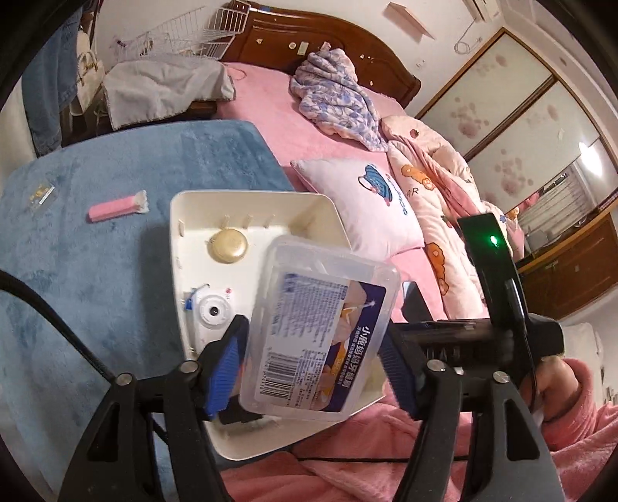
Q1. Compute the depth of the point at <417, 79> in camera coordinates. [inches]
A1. Approximately 58.4 inches.

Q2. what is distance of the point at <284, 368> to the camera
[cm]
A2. 9.3 centimetres or so.

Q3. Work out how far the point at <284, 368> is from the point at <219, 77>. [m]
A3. Somewhere around 1.018 metres.

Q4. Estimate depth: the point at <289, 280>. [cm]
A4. Maybe 8.9 centimetres.

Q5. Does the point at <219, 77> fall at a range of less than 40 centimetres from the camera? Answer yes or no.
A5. no

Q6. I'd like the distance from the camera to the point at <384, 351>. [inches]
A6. I'd estimate 3.8 inches.

